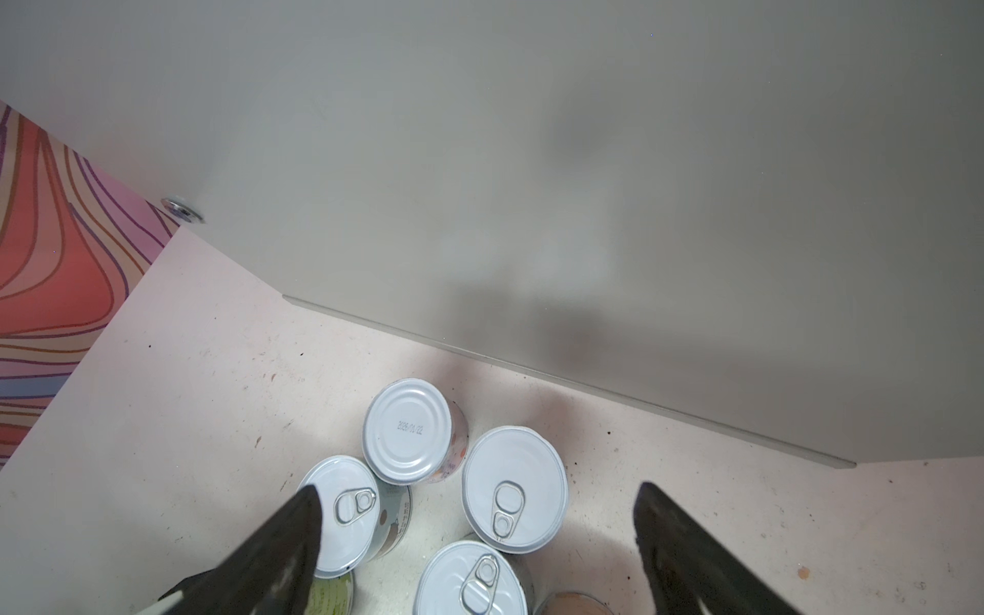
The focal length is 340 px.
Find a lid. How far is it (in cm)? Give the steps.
Position in the image: (514, 479)
Edges: (462, 489), (568, 489)
Size in pixels = 568 - 462 = 106 px
Physical size ≈ 7.3 cm
Depth = focal length × physical size / size in pixels = 340 × 7.3 / 106 = 23.4 cm
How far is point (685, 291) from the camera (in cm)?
13.2
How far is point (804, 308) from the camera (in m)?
0.117
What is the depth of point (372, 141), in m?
0.119
